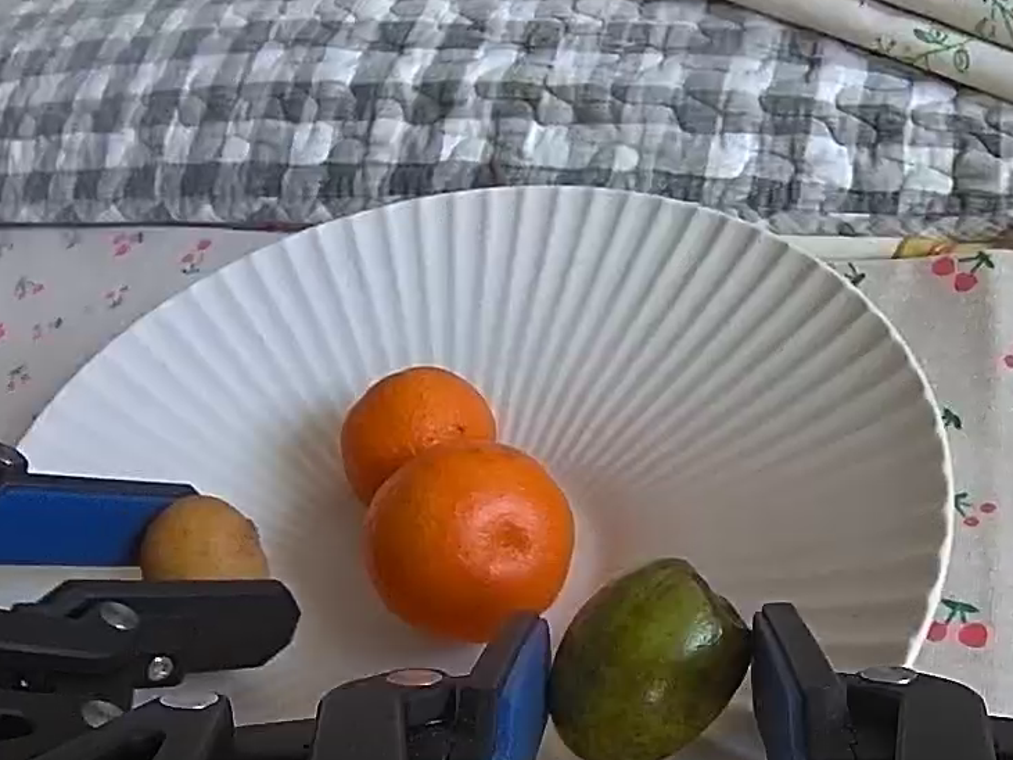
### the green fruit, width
0.029 m

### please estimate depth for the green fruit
0.130 m

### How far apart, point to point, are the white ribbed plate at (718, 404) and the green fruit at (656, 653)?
0.114 m

